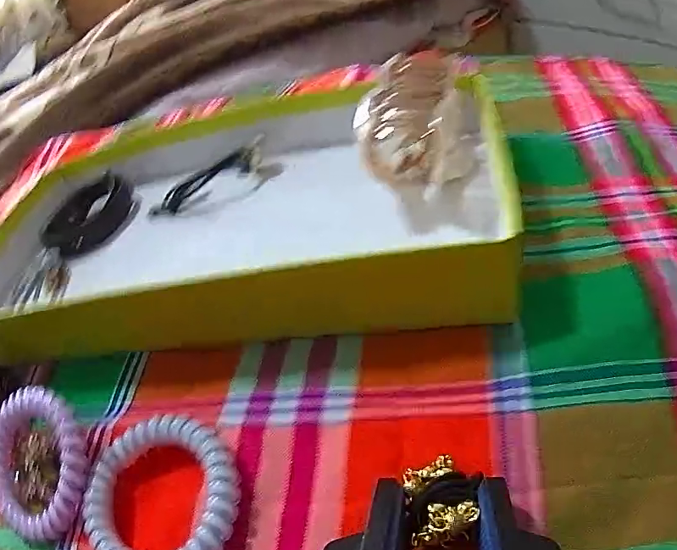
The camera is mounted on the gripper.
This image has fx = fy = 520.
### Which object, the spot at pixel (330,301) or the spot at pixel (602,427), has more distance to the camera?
the spot at pixel (330,301)

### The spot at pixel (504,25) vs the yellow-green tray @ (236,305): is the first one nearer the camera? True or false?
false

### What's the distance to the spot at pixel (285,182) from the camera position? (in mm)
260 mm

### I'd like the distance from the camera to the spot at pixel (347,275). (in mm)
152 mm

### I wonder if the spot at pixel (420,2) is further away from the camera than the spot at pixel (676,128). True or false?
true

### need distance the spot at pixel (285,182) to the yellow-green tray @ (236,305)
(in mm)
110 mm

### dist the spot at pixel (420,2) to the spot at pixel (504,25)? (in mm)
217 mm

